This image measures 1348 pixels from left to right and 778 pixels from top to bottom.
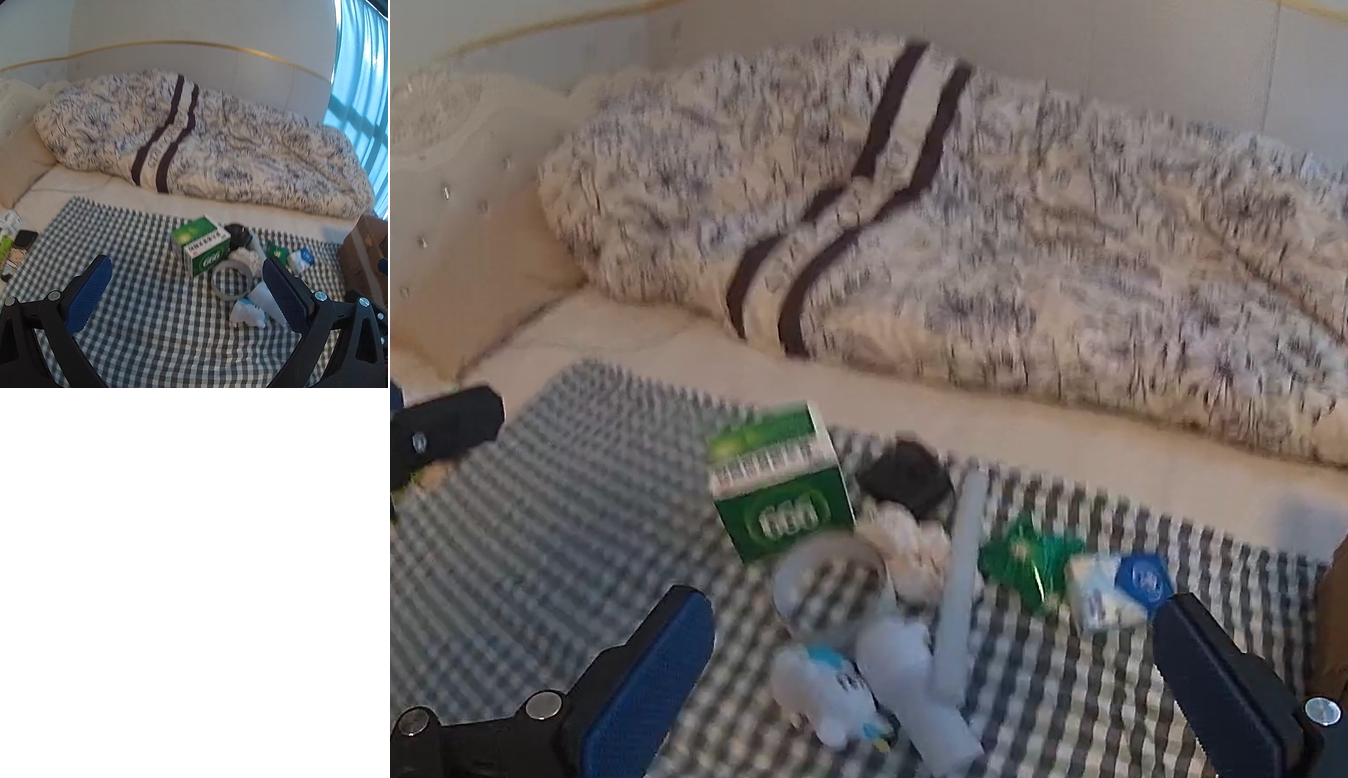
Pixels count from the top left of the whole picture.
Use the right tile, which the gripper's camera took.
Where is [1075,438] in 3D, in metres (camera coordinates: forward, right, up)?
(0.480, 0.192, -0.044)

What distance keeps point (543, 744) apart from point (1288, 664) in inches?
16.24

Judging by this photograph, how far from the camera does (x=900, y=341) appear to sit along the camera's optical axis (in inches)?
22.04

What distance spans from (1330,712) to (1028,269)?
23.26 inches

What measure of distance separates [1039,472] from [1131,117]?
66.1cm

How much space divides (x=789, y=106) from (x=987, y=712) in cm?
88.7

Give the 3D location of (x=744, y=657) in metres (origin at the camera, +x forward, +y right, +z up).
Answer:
(0.324, -0.087, -0.176)

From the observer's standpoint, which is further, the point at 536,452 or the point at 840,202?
the point at 840,202

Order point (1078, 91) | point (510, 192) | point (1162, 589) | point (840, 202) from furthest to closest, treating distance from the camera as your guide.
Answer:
1. point (510, 192)
2. point (1078, 91)
3. point (840, 202)
4. point (1162, 589)

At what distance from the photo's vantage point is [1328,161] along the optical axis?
579 millimetres

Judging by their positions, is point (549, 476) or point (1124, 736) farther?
point (549, 476)

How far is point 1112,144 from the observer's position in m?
0.70

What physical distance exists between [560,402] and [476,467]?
0.13m

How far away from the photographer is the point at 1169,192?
0.65m

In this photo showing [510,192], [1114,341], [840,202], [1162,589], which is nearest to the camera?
[1162,589]

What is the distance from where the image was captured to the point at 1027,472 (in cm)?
43.6

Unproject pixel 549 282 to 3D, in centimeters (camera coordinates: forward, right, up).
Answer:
(84.0, -57.7, 20.0)

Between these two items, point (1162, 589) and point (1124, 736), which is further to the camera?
point (1162, 589)

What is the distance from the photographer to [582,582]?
37.7 centimetres

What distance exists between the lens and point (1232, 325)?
47.0 cm

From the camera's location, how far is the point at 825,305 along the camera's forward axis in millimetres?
608

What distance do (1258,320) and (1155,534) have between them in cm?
30.0

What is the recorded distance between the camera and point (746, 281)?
659mm
